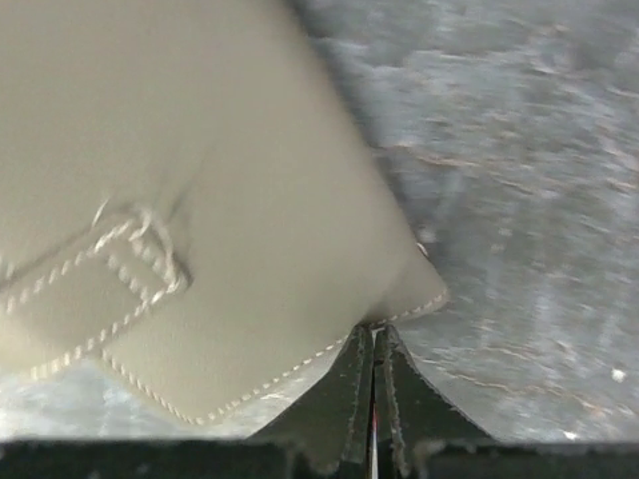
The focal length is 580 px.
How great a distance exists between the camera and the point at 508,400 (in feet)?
0.531

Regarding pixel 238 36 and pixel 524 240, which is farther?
pixel 524 240

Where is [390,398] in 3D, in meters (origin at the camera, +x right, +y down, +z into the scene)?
(0.012, 0.026, 0.093)

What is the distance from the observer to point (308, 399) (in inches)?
3.72

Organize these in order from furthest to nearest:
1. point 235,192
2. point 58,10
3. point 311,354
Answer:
point 311,354
point 235,192
point 58,10

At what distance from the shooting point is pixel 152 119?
111 millimetres

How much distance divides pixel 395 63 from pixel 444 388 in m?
0.090

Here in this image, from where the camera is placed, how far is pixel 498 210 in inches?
5.74

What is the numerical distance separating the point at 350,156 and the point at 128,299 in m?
0.055

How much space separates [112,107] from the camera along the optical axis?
108 millimetres

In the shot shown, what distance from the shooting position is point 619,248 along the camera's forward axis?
147 mm

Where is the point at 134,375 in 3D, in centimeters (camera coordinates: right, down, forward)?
(-4.1, 3.0, 13.2)

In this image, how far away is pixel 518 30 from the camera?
0.437 feet

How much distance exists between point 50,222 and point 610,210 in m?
0.129

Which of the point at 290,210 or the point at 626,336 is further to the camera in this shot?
the point at 626,336

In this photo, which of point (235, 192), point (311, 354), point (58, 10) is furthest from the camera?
point (311, 354)

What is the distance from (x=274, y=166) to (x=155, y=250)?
1.15 inches

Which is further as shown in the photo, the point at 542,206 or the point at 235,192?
the point at 542,206

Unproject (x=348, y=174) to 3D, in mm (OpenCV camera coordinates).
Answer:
(7, -15, 130)

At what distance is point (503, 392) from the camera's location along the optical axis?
16.1 cm

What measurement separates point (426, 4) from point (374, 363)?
8.2 centimetres

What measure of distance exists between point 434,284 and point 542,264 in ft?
0.098

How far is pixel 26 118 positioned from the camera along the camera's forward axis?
103 mm
